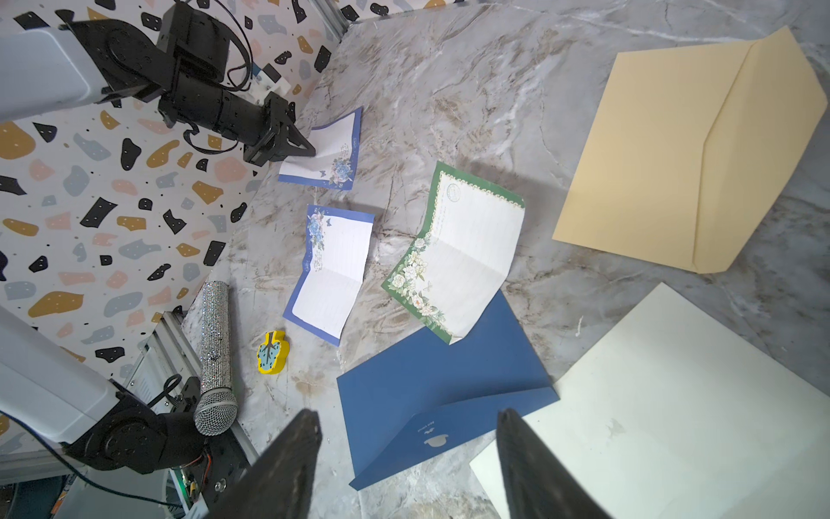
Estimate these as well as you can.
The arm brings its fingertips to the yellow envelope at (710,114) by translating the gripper 0.27 m to the right, 0.08 m up and 0.23 m forward.
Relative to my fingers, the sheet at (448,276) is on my right.
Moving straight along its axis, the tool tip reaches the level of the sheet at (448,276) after 0.23 m.
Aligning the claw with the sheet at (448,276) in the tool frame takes 0.04 m to the right and 0.08 m down.
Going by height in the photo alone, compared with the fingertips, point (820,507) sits lower.
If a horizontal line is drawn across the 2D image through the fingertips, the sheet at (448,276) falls above it.
